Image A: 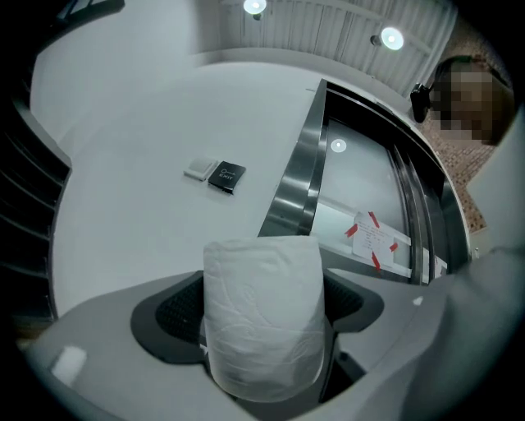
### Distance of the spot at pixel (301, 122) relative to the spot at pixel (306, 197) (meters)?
0.434

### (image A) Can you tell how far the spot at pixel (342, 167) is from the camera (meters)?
0.653

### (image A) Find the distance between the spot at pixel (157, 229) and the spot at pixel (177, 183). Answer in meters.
0.149

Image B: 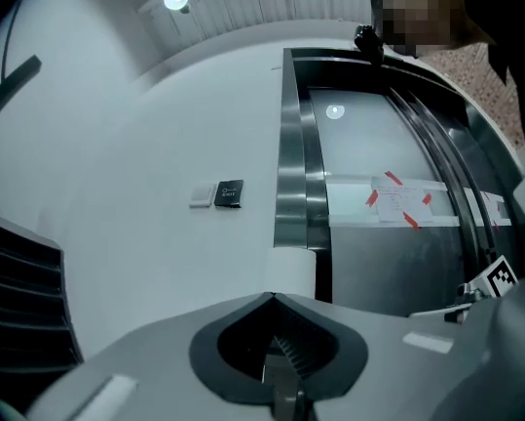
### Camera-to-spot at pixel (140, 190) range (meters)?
0.586

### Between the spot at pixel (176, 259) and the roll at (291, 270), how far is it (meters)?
0.370

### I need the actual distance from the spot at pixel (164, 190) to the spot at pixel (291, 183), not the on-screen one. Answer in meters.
0.500

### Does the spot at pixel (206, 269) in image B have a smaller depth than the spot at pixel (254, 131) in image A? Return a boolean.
True

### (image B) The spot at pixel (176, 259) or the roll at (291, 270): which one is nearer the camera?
roll at (291, 270)

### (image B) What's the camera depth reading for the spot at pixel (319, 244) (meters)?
0.501

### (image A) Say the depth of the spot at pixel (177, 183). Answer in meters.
0.338

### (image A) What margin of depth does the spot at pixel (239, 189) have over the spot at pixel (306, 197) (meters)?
0.051

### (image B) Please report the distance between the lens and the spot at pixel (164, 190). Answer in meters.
0.539

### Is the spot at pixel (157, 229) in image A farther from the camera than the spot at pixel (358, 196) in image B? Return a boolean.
False

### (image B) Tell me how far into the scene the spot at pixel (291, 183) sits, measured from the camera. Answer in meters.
0.377

